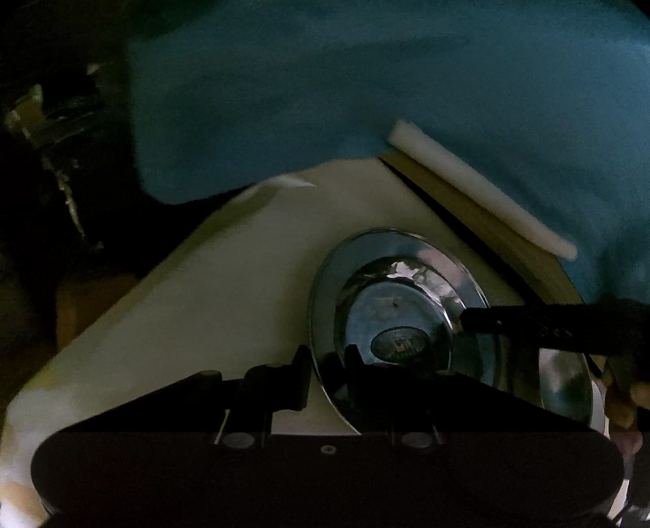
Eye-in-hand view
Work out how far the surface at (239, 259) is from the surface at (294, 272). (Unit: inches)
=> about 1.5 inches
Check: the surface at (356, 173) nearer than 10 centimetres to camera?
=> no
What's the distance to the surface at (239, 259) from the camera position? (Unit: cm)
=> about 17.0 centimetres
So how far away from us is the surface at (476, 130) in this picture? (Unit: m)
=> about 0.201 metres
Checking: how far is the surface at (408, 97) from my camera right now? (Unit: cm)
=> about 17.2 centimetres
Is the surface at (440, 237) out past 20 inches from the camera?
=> no
